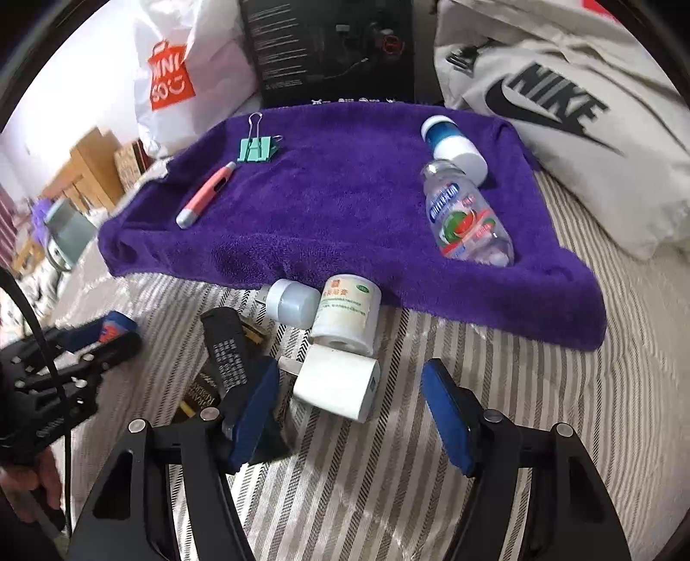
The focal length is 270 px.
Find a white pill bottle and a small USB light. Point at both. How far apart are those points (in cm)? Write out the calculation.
White pill bottle: pixel (347, 313), depth ≈ 11.1 cm
Small USB light: pixel (287, 302), depth ≈ 12.5 cm
Offset in the image plane ≈ 2.9 cm
Depth offset = 12.5 − 11.1 = 1.4 cm
Straight-line distance = √(offset in the image plane² + depth offset²) = √(2.9² + 1.4²) = 3.2 cm
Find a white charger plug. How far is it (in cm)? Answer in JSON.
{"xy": [341, 384], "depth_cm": 9.7}
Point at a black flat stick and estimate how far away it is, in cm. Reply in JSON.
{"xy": [229, 350], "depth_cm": 11.5}
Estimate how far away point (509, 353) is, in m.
0.117
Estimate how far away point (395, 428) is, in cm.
10.8
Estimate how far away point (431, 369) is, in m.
0.103
